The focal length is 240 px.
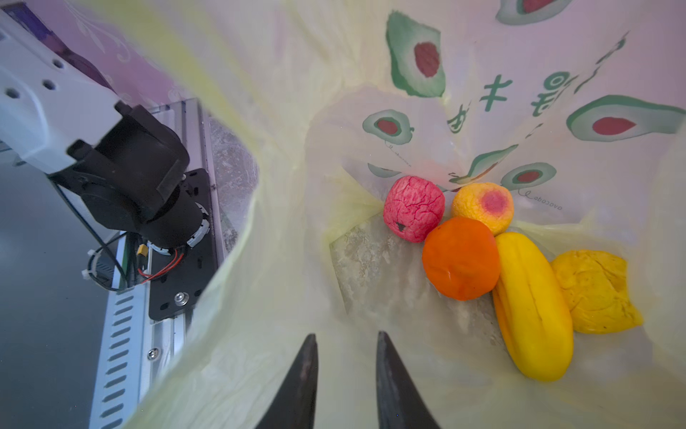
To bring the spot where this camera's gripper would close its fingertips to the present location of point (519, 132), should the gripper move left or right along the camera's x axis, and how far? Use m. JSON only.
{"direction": "right", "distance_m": 0.135}

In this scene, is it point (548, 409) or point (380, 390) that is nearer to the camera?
point (380, 390)

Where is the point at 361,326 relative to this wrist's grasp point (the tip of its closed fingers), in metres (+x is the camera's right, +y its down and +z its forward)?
(0.019, 0.063, 0.153)

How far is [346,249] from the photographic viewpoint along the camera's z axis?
0.295m

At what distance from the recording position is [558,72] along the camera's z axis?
0.469ft

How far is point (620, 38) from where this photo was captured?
0.416 feet

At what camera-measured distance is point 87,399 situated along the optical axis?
223 mm

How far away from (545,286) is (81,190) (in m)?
0.400

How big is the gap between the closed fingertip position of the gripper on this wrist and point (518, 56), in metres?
0.170

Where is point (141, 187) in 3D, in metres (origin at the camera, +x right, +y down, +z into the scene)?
(-0.171, -0.016, 0.201)

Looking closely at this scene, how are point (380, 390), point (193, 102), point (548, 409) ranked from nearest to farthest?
point (380, 390)
point (548, 409)
point (193, 102)

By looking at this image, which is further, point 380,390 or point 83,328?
point 83,328

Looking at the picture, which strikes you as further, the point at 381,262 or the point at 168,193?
the point at 381,262

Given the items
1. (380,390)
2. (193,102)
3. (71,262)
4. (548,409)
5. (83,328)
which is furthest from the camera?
(193,102)

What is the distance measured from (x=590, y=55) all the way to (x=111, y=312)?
0.457 m

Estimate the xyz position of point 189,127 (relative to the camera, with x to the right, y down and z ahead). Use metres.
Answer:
(-0.284, -0.139, 0.440)

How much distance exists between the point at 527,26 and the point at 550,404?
0.903ft

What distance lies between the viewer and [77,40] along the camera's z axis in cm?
37.5

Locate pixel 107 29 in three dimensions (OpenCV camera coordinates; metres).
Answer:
(-0.376, -0.264, 0.380)

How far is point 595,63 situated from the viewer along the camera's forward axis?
139mm

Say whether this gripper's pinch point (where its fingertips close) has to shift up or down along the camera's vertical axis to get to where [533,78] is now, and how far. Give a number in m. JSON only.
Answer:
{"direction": "up", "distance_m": 0.125}

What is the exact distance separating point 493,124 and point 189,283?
332mm

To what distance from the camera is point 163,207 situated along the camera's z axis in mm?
252

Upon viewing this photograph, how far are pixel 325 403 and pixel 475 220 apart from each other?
0.711 feet

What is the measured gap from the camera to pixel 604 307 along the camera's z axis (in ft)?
0.653

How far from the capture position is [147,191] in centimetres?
20.6

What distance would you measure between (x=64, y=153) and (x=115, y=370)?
198 millimetres
